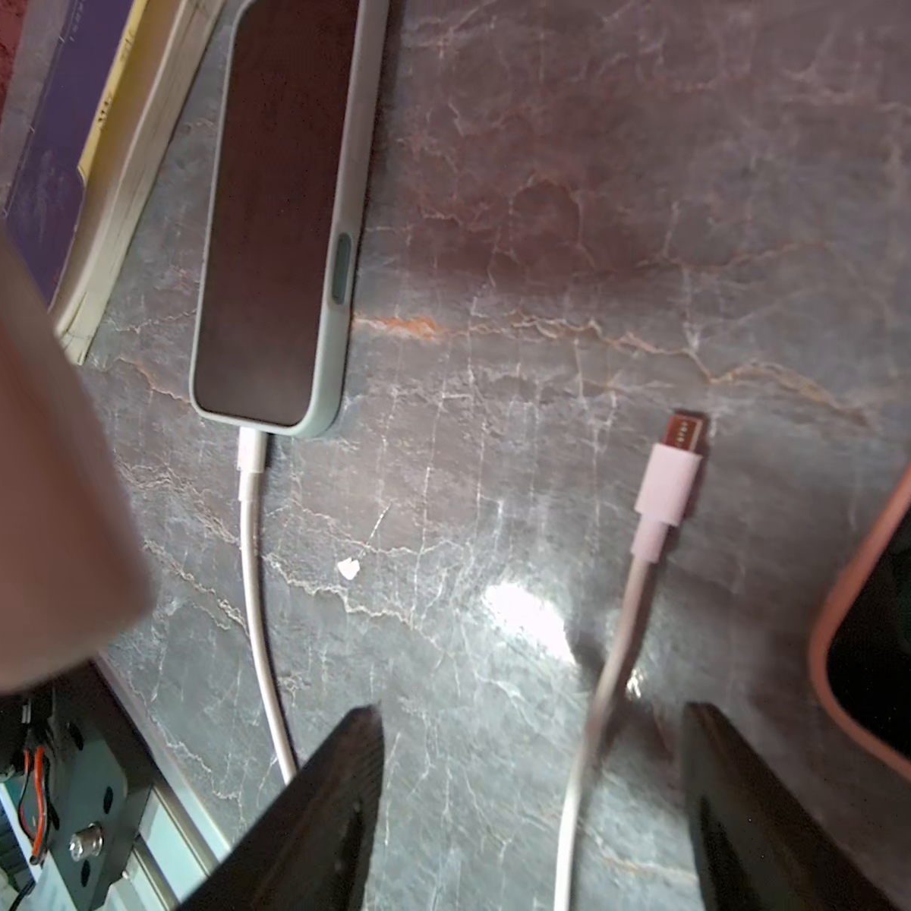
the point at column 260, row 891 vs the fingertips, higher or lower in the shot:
lower
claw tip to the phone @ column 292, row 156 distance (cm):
18.9
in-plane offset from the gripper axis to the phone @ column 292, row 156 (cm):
left by 8.4; up by 9.3
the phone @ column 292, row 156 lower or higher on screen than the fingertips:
higher
